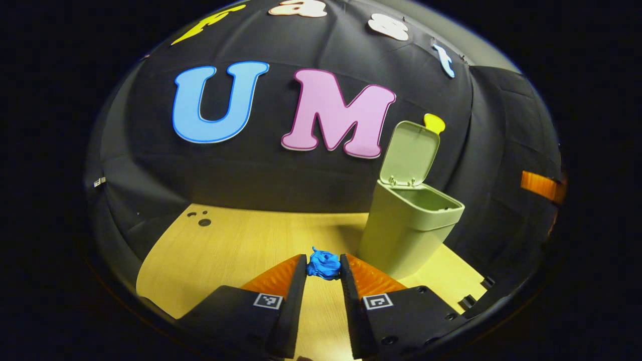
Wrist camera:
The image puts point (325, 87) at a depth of 0.415 m.
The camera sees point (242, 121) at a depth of 0.404 m.
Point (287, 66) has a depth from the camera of 0.353 m.
